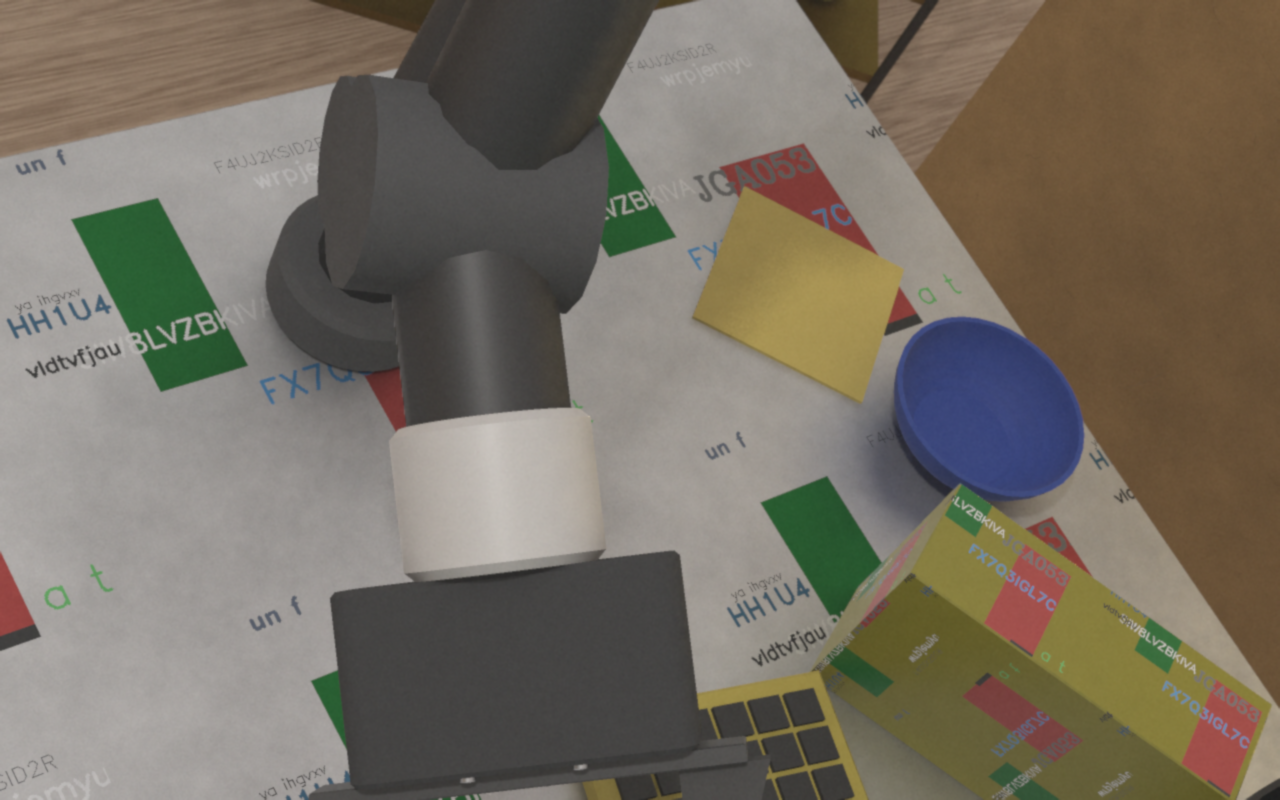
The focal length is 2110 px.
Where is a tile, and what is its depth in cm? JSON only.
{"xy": [800, 295], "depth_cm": 112.5}
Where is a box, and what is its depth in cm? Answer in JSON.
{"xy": [1034, 672], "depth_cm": 92.2}
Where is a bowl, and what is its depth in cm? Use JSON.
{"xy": [987, 410], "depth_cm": 112.7}
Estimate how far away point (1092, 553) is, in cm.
110.6
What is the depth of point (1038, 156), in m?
1.565
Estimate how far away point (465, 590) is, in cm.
62.7
